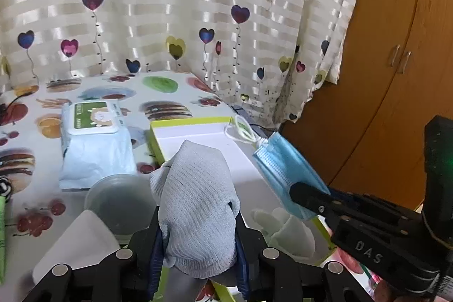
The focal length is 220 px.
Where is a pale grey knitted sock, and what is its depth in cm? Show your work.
Position in the image: (192, 189)
Opposite edges: (158, 217), (238, 200)
Size in pixels = √((238 - 158)² + (217 - 200)²) = 82 px
Physical size ≈ 3.7 cm
Depth = focal length × physical size / size in pixels = 220 × 3.7 / 82 = 9.9 cm
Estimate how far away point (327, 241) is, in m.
0.22
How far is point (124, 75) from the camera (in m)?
0.53
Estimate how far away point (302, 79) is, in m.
0.80
